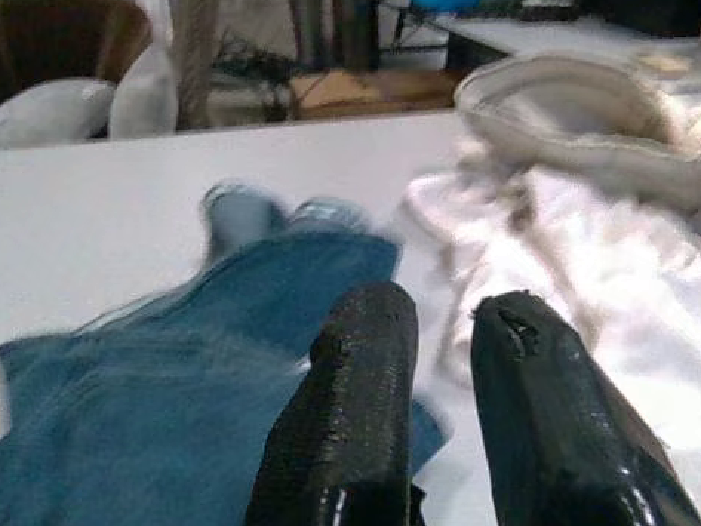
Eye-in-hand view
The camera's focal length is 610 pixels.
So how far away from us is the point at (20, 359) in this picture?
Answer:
approximately 33.0 centimeters
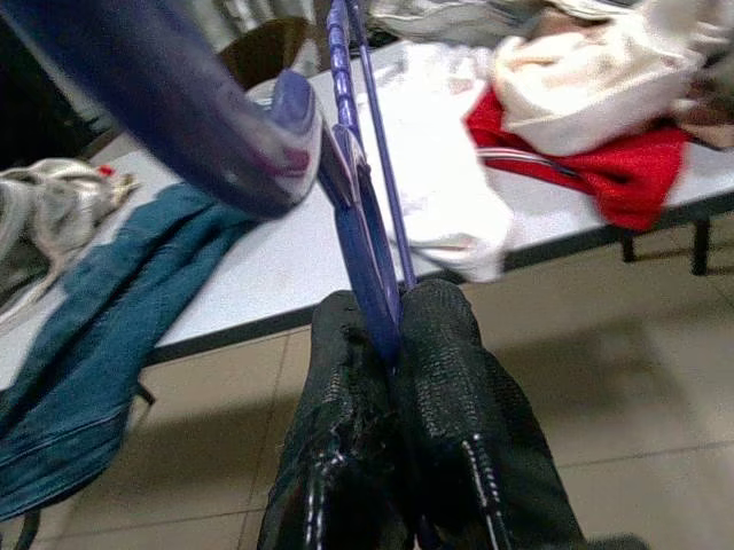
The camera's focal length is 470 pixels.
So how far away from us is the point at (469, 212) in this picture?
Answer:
approximately 28.1 centimeters
